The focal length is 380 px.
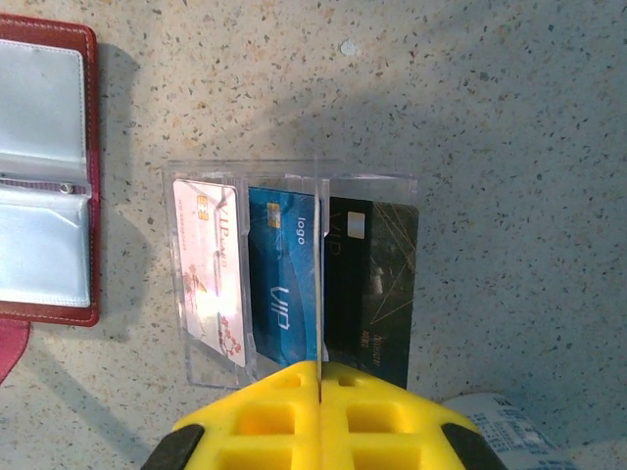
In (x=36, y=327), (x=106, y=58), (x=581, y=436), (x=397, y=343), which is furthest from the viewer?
(x=581, y=436)

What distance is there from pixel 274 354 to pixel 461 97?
16.1 cm

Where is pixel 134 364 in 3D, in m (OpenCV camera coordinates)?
(-0.110, 0.077, 0.232)

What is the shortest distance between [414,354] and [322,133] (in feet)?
0.47

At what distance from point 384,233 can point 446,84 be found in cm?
9.7

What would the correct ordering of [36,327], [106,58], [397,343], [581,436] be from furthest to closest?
[581,436] > [36,327] > [106,58] > [397,343]

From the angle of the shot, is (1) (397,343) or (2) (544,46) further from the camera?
(2) (544,46)

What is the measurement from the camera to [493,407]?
0.735ft

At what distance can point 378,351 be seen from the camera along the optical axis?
163mm

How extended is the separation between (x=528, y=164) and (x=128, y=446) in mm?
297

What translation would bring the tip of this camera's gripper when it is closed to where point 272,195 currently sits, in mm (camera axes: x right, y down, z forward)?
(-19, -53, 72)

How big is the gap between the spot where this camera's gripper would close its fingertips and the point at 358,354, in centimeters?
7.9

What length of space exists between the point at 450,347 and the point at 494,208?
0.288ft

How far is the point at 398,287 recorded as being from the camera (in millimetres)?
154

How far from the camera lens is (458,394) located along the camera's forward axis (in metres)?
0.24

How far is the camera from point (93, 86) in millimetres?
188

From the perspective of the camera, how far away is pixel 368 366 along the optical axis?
0.547 ft

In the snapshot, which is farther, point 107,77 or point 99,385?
point 99,385

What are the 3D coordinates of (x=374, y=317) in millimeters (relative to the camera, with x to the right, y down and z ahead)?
(25, 33, 161)

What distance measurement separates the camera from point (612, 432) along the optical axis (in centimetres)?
25.3

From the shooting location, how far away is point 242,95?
19.5 cm

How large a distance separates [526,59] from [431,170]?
7.2cm

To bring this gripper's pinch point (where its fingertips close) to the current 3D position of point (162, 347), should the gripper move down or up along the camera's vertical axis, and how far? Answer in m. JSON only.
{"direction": "down", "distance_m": 0.030}

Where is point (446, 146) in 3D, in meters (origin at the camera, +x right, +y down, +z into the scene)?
(0.070, -0.049, 0.204)

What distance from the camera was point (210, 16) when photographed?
18.5 cm

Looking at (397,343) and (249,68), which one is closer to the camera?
(397,343)

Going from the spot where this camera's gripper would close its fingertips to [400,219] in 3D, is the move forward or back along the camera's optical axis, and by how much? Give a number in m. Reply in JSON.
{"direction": "forward", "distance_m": 0.055}
